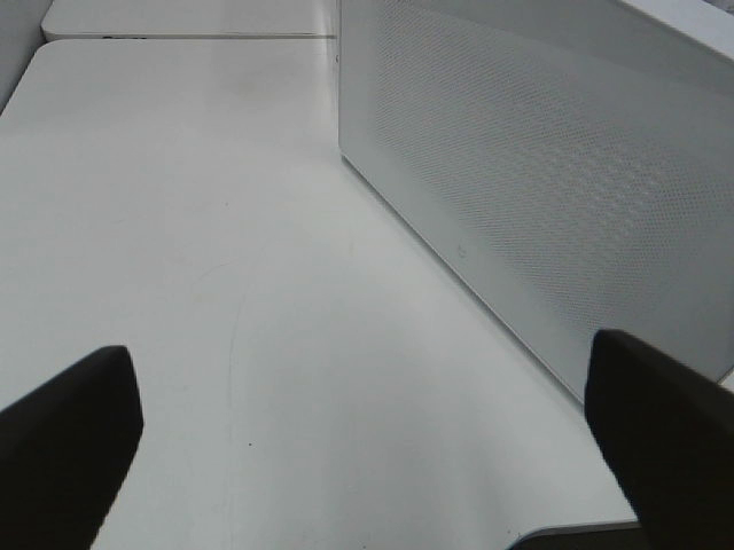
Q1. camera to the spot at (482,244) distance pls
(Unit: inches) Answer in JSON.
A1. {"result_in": 16.0}

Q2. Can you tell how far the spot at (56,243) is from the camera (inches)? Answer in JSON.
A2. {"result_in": 18.4}

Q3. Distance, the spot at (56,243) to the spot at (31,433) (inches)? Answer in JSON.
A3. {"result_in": 17.0}

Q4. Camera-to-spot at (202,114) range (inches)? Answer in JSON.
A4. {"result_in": 23.1}

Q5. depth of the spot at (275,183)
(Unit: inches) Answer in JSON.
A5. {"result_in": 20.6}

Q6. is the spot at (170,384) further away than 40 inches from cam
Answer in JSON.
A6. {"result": false}

